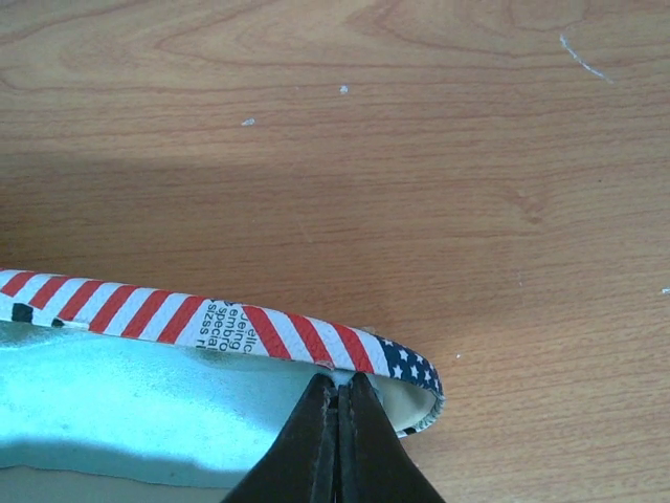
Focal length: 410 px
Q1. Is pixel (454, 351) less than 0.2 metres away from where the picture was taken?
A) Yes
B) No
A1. A)

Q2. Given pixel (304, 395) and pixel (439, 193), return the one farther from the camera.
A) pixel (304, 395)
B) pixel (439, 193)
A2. B)

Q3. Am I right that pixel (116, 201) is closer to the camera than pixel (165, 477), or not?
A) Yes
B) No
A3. B)

